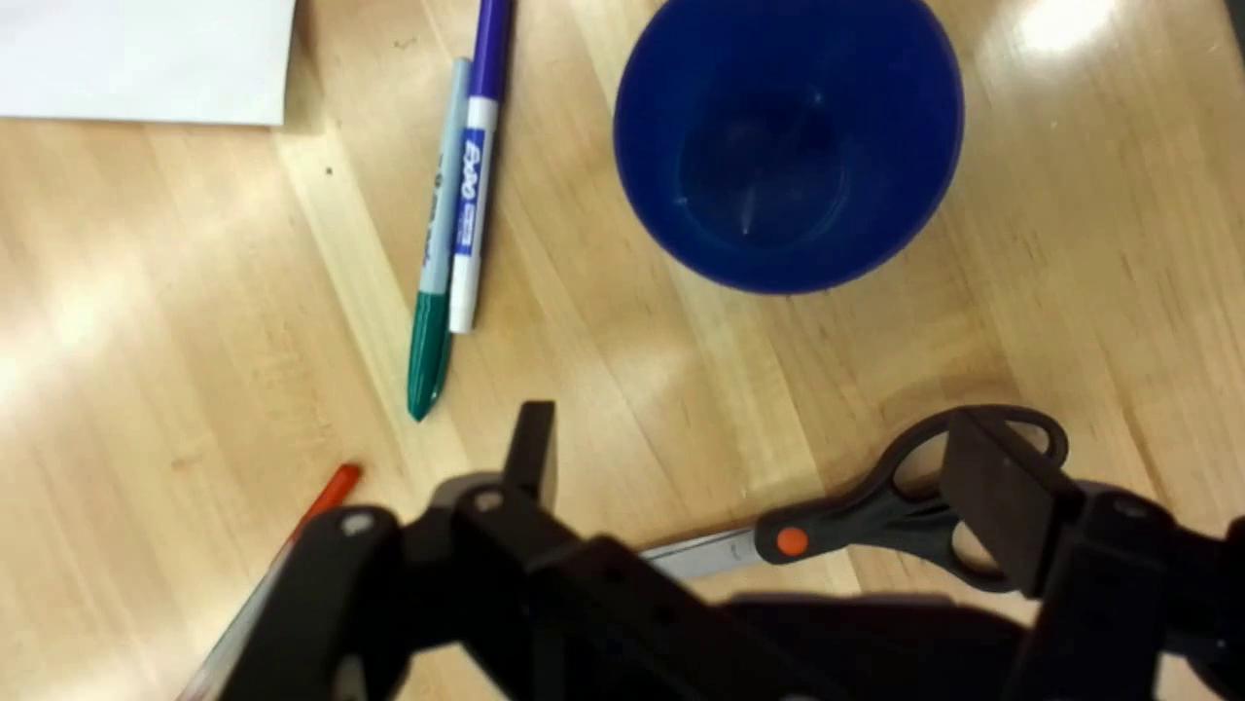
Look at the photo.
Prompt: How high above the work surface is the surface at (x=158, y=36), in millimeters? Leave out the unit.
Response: 0

